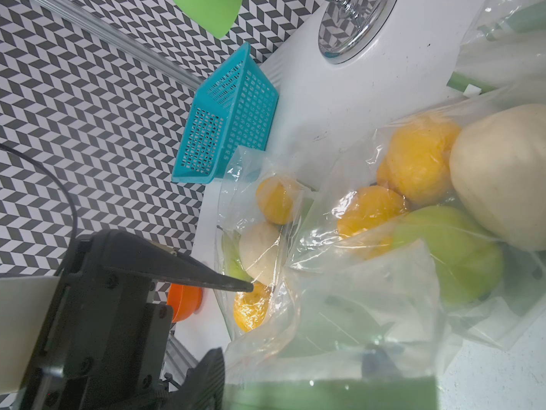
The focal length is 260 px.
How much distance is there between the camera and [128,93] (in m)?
0.70

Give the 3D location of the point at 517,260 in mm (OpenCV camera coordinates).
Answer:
(168, 35, 178)

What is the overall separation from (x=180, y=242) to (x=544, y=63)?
77.6 centimetres

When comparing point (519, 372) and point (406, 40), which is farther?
point (406, 40)

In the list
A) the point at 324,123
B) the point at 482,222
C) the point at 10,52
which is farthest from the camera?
the point at 10,52

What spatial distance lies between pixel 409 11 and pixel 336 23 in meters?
0.12

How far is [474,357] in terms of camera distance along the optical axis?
0.19 metres

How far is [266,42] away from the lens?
0.63 meters

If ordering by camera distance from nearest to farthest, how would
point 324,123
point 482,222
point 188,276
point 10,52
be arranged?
point 188,276, point 482,222, point 324,123, point 10,52

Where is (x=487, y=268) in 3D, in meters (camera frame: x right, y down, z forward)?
(0.144, 0.040, 0.174)

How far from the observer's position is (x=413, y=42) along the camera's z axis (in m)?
0.31

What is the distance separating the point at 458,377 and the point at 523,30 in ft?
0.86

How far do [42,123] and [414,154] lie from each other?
76.2 cm

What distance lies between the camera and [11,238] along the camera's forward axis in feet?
1.79

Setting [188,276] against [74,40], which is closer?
[188,276]

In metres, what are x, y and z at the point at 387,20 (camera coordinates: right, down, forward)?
(0.154, -0.232, 0.349)

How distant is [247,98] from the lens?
1.600ft

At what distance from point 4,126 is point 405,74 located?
0.78 m

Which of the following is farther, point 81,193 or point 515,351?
point 81,193

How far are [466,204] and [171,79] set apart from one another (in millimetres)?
820

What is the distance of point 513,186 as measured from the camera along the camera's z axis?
15.9 cm

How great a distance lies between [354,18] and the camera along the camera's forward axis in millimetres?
379

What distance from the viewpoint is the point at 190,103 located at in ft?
2.64
